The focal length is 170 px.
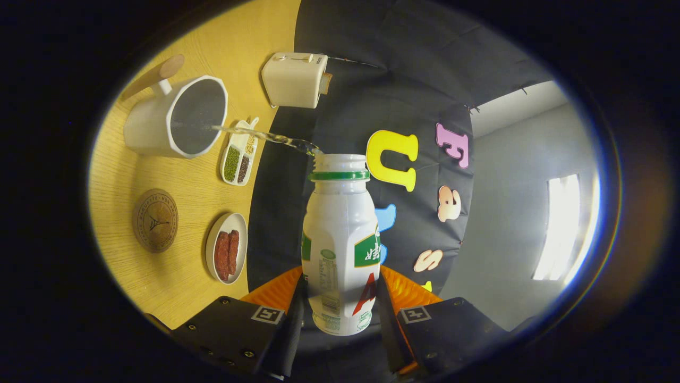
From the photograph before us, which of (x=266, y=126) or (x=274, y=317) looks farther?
(x=266, y=126)

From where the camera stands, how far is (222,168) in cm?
31.0

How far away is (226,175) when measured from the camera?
1.104ft

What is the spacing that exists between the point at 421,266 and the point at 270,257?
835mm

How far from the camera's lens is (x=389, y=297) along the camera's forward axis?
0.289 ft

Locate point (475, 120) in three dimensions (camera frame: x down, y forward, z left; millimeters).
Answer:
(-911, 1228, -1342)

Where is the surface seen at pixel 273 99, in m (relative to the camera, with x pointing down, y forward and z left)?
(-0.381, 0.462, 0.238)

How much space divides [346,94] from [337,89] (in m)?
0.070

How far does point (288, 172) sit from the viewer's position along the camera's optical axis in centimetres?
72.9

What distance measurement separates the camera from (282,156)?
72.2 centimetres

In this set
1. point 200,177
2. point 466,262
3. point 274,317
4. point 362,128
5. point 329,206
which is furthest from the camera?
point 466,262

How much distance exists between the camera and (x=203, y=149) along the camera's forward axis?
115mm

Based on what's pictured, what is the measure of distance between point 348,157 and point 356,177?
0.044 ft

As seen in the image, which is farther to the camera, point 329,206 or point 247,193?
point 247,193

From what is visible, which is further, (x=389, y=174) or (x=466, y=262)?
(x=466, y=262)

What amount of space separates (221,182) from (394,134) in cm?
84.8

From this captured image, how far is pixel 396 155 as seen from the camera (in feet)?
2.819

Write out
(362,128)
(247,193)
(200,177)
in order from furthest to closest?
1. (362,128)
2. (247,193)
3. (200,177)

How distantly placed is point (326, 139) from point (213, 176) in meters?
0.585

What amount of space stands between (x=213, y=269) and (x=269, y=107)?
1.951 ft

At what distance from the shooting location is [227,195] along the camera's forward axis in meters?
0.380

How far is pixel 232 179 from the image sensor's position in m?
0.377

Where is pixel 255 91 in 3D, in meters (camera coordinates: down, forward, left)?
(-0.344, 0.352, 0.250)
